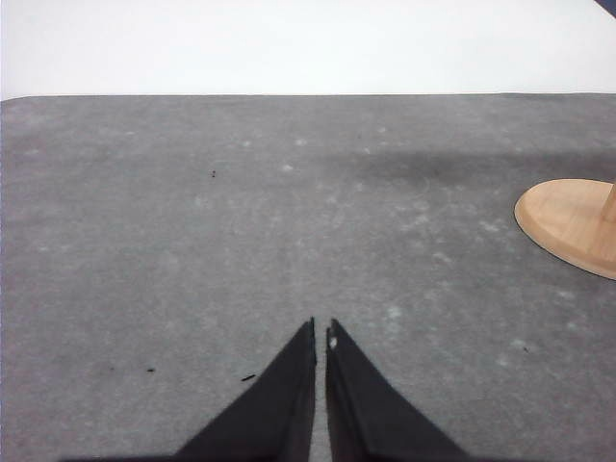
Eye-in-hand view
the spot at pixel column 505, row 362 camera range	26 cm.
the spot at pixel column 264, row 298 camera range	30 cm.
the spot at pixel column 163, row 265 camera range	33 cm.
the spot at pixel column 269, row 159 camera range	50 cm.
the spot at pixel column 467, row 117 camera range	63 cm.
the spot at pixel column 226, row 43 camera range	66 cm.
